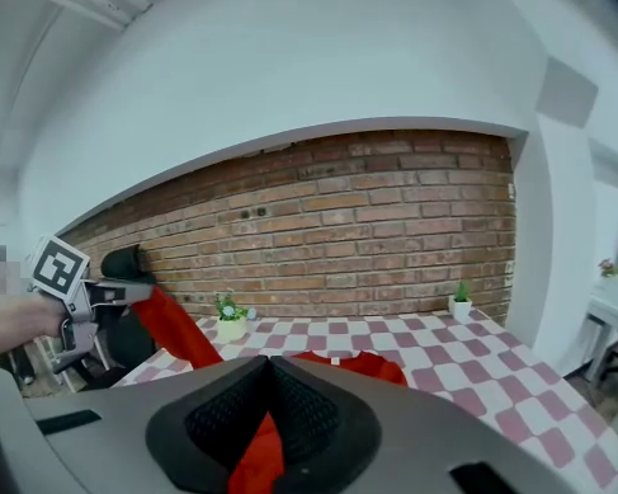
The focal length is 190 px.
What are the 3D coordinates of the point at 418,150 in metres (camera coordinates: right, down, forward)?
(0.407, -0.352, 0.650)

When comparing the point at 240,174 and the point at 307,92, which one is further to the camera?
the point at 240,174

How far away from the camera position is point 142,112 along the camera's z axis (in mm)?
580

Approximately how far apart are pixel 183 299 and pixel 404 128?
1.215 metres

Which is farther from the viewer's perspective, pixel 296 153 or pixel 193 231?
pixel 193 231

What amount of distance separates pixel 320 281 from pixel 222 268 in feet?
1.377

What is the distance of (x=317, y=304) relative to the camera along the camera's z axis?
74.5 centimetres

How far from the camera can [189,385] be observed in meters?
0.057

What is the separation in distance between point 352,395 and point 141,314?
0.345 metres

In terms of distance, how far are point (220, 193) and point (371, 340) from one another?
30.98 inches

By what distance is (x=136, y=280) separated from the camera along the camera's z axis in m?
0.716

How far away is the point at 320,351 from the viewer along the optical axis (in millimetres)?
532

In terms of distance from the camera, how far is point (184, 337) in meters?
0.255

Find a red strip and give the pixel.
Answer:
(259,466)

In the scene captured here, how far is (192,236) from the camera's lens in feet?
2.522

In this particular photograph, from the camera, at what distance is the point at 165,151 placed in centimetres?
59.3

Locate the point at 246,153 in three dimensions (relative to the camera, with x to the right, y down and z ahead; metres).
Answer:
(-0.218, -0.353, 0.653)
